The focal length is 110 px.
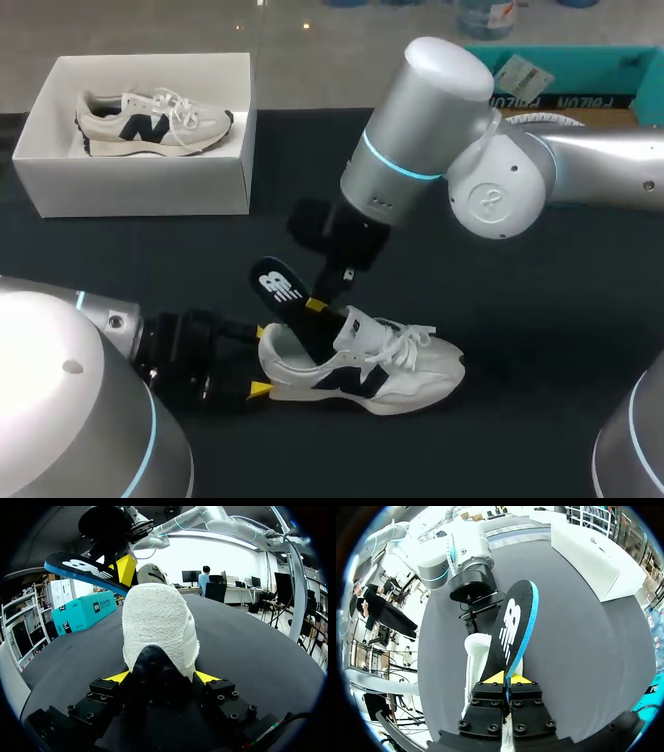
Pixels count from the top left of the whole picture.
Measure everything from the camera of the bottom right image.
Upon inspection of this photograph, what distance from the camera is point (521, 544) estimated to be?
0.428 metres

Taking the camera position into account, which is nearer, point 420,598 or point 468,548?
point 468,548

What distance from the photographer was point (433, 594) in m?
0.429

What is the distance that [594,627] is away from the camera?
8.39 inches

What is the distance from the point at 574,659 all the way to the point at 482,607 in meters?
0.229

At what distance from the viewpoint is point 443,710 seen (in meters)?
0.215

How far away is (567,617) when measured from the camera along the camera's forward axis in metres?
0.241

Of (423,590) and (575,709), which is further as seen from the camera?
(423,590)

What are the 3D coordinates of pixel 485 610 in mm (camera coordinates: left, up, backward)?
(50, 47, -230)

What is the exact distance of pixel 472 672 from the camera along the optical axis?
0.163m

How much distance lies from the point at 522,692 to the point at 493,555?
56.2 cm

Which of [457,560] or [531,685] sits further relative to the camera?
[457,560]

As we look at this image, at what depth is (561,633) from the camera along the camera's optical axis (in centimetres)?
23.2

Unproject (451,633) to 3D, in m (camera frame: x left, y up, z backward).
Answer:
(0.175, -0.002, -0.303)

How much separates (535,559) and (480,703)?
46.1 cm

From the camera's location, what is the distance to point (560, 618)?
244 millimetres

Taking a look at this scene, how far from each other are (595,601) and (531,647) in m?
0.249
